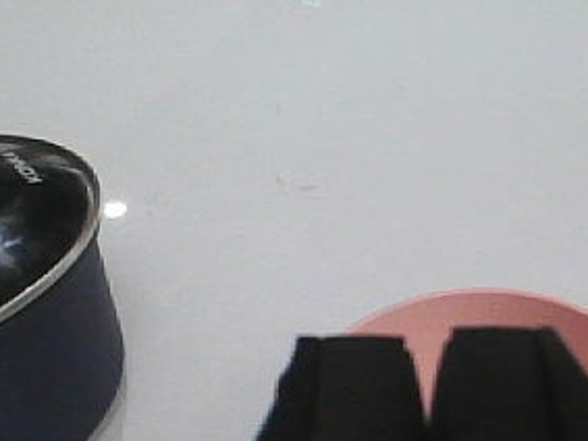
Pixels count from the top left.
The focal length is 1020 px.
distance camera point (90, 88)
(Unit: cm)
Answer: Somewhere near 77 cm.
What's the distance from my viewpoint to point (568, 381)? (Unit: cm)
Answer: 10 cm, roughly.
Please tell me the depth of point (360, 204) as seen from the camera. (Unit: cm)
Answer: The camera is 58 cm from point (360, 204).
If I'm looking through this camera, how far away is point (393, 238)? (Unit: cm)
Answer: 55 cm, roughly.
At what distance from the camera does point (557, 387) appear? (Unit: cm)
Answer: It's about 10 cm away.
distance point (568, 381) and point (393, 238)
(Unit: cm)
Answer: Best guess: 45 cm.
